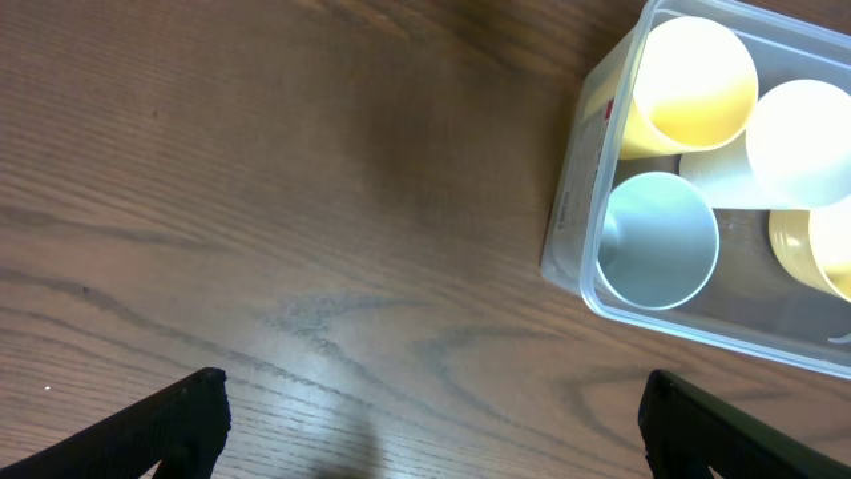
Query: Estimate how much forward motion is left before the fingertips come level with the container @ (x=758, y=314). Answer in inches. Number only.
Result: 8.2
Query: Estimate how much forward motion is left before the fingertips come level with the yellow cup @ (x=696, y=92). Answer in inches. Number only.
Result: 8.3
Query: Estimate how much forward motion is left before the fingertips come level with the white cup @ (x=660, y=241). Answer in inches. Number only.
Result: 7.1
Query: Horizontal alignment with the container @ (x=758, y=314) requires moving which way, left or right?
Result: right
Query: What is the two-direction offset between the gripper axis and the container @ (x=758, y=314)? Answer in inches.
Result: 10.3 right, 5.1 down
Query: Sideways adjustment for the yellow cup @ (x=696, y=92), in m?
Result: 0.167 right
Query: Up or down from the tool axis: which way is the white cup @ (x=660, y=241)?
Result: down
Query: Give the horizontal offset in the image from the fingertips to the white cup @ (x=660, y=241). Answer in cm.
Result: 15.0 right
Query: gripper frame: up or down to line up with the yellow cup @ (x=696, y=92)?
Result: up
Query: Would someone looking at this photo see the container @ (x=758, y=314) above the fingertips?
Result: yes
